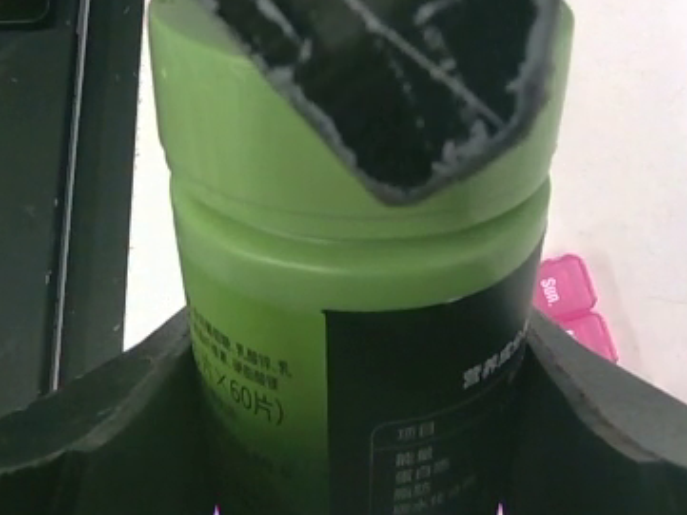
> Tell me the distance from the viewpoint to the green pill bottle located at [345, 472]. (in centimeters)
10.0 centimetres
> Is the spot at [556, 394] set back farther from the camera than the spot at [680, 447]? Yes or no?
yes
> How far is the spot at [31, 339] from where the picture was taken? (in centimeters)
36.6 centimetres
> For this image, determine the depth of the spot at [109, 145]. (in centimeters)
39.3 centimetres
